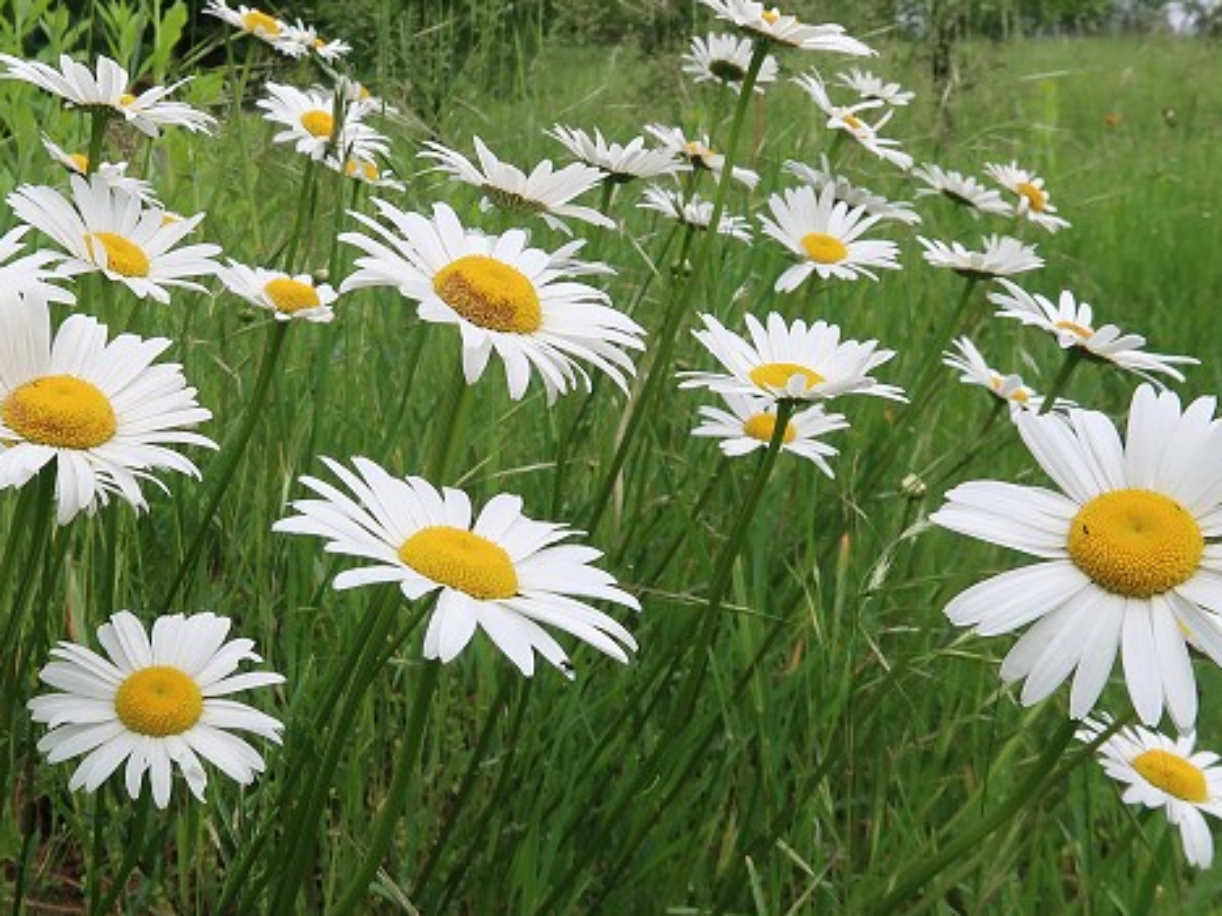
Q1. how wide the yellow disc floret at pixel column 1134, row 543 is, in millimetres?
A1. 16

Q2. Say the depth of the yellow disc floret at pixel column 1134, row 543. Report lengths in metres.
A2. 0.181

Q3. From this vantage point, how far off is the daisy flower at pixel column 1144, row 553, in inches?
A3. 7.1

